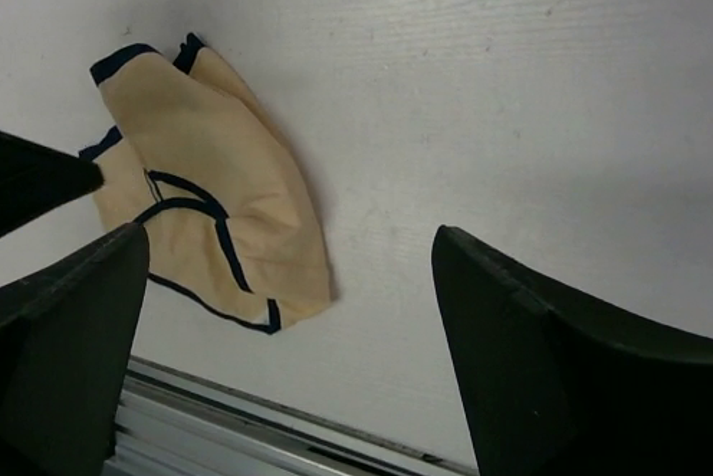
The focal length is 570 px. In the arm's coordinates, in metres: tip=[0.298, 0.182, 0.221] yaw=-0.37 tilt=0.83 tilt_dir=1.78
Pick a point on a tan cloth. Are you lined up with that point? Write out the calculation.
Tan cloth: at (196, 161)
Going straight down, the gripper lands at: (474, 124)
Error right in the image ≈ -0.201 m
Error up in the image ≈ -0.043 m
Image right, in the arm's axes = (cos(yaw), sin(yaw)) = (cos(-0.37), sin(-0.37)) = (0.932, -0.362)
Image up, in the arm's axes = (-sin(yaw), cos(yaw)) = (0.362, 0.932)
Move = error right × image right + error up × image up = -0.201 × (0.932, -0.362) + (-0.043) × (0.362, 0.932) = (-0.203, 0.033) m
New position = tip + move = (0.298, 0.182) + (-0.203, 0.033) = (0.095, 0.215) m
Length of the move = √((-0.203)² + 0.033²) = 0.206 m
Lined up (within 0.02 m)? 0.206 ≥ 0.02, so no
